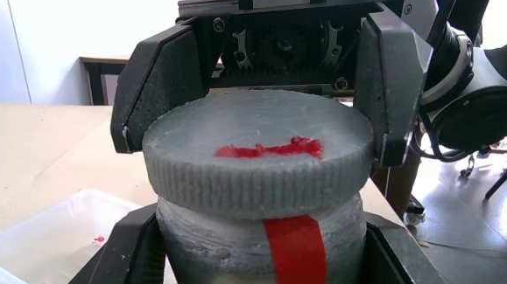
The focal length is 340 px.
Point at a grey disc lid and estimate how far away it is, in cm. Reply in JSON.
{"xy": [268, 186], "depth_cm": 5.9}
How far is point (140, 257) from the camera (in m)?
0.07
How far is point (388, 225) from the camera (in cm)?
7.8
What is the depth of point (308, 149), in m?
0.06
